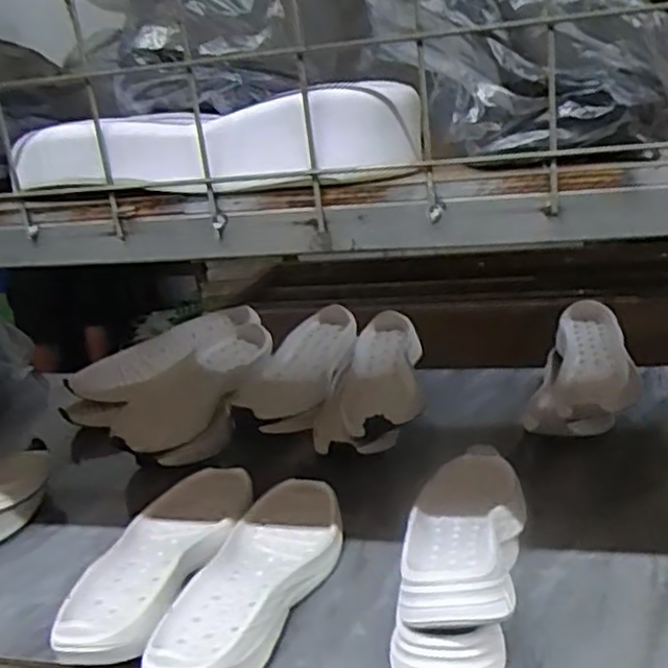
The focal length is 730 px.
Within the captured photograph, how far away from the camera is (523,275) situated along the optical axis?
2.21 metres

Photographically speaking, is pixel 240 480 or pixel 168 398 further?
pixel 168 398

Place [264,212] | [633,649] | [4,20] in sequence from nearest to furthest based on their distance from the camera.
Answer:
1. [264,212]
2. [633,649]
3. [4,20]

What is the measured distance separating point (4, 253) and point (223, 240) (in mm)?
167

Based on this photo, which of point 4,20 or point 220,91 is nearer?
point 220,91

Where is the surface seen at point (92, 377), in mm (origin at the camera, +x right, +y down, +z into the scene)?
(-398, 71, 1219)

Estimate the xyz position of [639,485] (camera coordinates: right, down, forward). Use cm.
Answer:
(36.4, 18.1, 85.6)

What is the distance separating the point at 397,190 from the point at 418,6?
10.1 centimetres

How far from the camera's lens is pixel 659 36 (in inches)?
14.66

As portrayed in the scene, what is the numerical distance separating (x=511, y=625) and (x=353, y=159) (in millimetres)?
414

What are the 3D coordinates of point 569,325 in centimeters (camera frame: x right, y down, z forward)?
(34.1, -1.3, 104.2)

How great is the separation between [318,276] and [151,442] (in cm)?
149.5

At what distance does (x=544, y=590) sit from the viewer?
2.137 feet

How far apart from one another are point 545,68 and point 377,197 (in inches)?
4.55

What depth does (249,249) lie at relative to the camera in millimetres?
462

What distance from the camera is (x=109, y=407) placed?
1.14 m

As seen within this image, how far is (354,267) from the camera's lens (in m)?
2.44

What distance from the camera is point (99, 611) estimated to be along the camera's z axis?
664mm

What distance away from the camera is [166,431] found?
106.7cm

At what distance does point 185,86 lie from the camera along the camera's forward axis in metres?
0.51

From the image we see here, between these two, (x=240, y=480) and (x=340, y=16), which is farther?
(x=240, y=480)

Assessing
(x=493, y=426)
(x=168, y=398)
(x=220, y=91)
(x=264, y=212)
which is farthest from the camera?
(x=168, y=398)

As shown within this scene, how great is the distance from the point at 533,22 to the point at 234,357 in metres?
0.83
